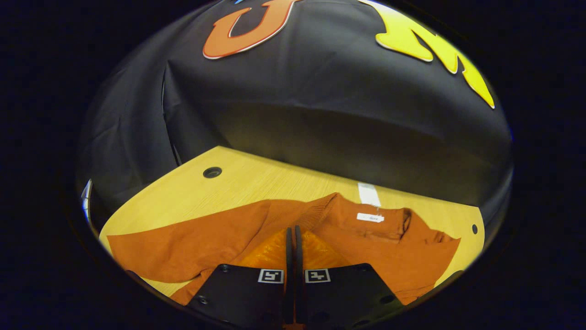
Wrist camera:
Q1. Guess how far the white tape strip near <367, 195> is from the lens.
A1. 31.8 centimeters

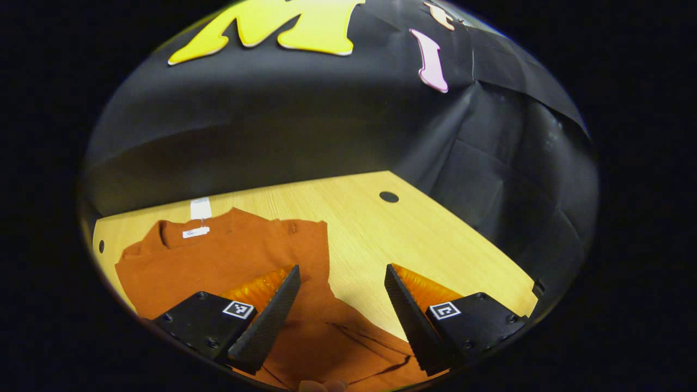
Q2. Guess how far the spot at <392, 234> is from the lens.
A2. 34.2 centimeters

